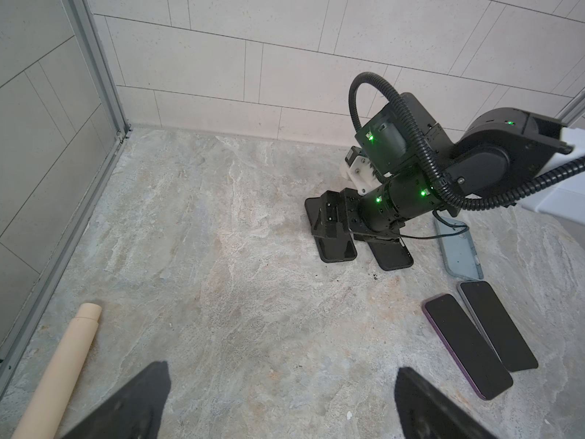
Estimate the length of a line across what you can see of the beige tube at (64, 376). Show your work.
Physical size ≈ 3.3 cm
Endpoints: (47, 368), (75, 382)
Size in pixels = √((75 - 47)² + (382 - 368)²) = 31 px
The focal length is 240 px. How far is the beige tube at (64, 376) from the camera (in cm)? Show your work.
Distance from the camera = focal length · physical size / size in pixels = 240 · 3.3 / 31 = 25.5 cm
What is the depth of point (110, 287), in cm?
36.8
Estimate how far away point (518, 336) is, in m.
0.425
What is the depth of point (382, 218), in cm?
33.4
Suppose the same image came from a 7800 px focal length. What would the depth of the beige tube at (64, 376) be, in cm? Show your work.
Distance from the camera = focal length · physical size / size in pixels = 7800 · 3.3 / 31 = 830.3 cm
